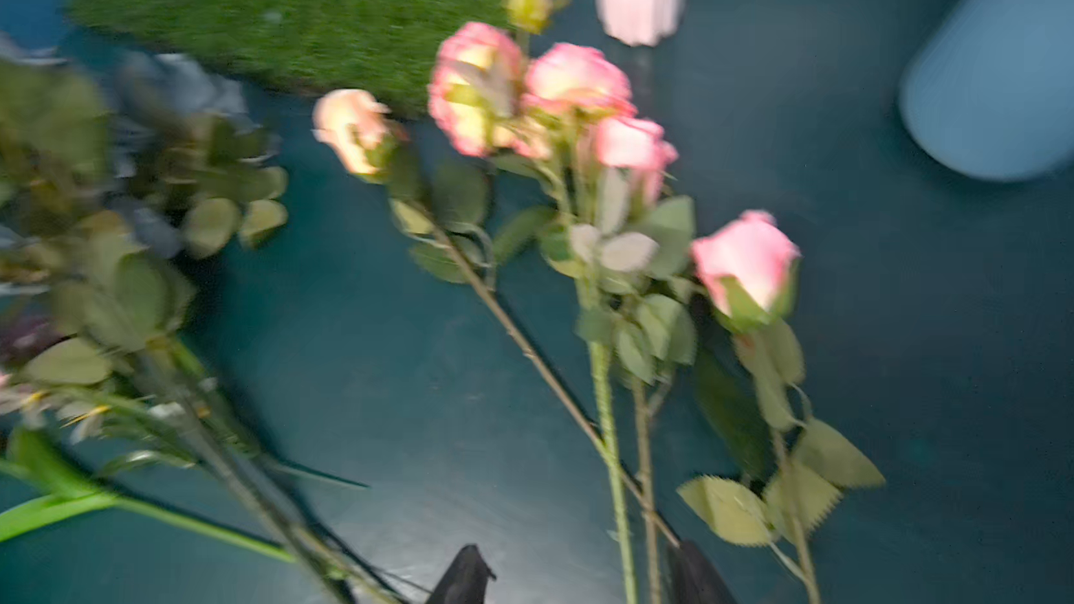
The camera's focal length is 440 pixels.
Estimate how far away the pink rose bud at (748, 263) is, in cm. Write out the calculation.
Physical span ≈ 4.8 cm
Opposite edges: (727, 225), (773, 306)
Span in the image = √((773 - 727)² + (306 - 225)²) = 93 px
Distance from the camera = focal length · physical span / span in the image = 440 · 4.8 / 93 = 22.7 cm
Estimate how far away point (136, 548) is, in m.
0.283
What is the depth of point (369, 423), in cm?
28.4
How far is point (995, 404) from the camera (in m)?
0.239
